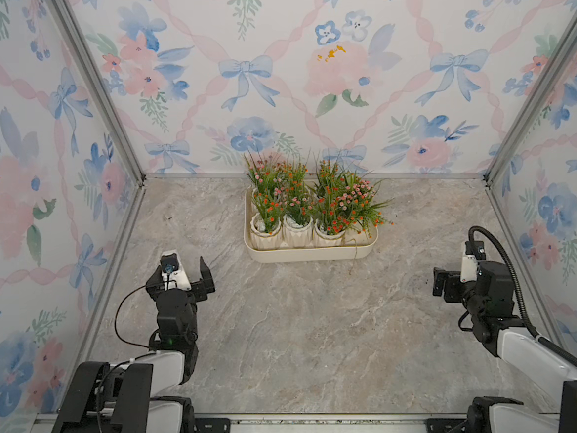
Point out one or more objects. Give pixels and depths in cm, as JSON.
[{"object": "pink gypsophila in white pot", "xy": [265, 175], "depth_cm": 100.1}, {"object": "pink gypsophila pot", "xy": [299, 221], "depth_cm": 103.1}]
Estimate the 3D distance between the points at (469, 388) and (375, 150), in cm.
71.8
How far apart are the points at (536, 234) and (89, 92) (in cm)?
129.6
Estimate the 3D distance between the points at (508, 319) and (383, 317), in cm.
32.9
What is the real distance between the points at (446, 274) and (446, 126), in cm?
51.3
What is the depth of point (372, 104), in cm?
106.5
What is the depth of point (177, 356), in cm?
64.6
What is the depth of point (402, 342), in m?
0.890
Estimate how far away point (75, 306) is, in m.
0.933
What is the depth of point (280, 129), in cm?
113.9
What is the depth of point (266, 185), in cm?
101.5
